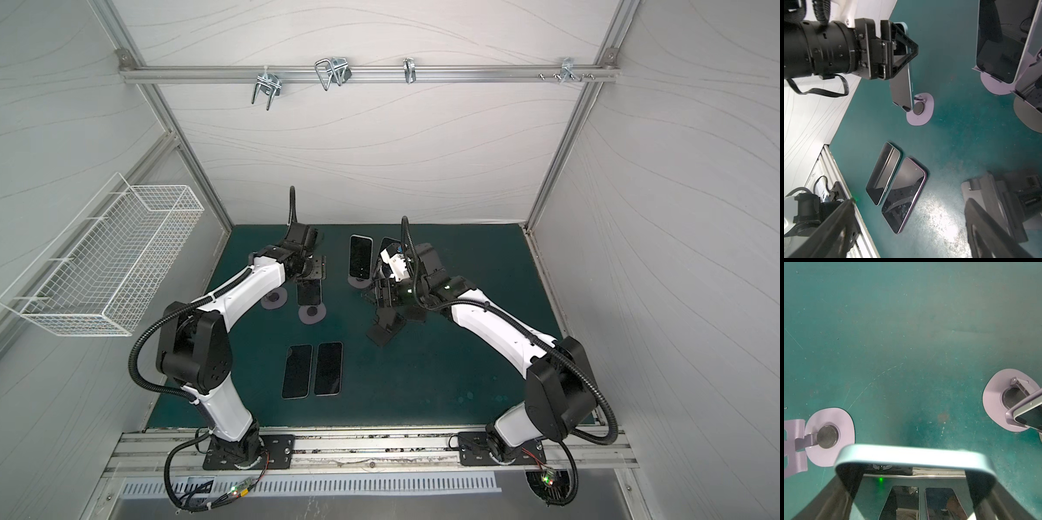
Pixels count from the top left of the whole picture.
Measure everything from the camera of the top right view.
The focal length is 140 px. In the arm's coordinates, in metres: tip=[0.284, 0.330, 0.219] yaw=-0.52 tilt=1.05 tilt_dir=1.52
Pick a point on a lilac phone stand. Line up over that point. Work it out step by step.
Lilac phone stand: at (920, 113)
Going straight down, the gripper lands at: (980, 198)
Gap right in the image ≈ -0.107 m
Gap up in the image ≈ 0.179 m
Image right, in the arm's axes = (cos(yaw), sin(yaw)) = (cos(-0.52), sin(-0.52)) = (0.868, -0.497)
Image up, in the arm's axes = (-sin(yaw), cos(yaw)) = (0.497, 0.868)
Move = gap right × image right + gap up × image up = -0.107 × (0.868, -0.497) + 0.179 × (0.497, 0.868) = (-0.004, 0.209) m
New position = tip + move = (0.284, 0.330) + (-0.004, 0.209) = (0.280, 0.539) m
Distance to move = √((-0.004)² + 0.209²) = 0.209 m
Lined up to begin with (within 0.02 m)? 0.209 ≥ 0.02, so no
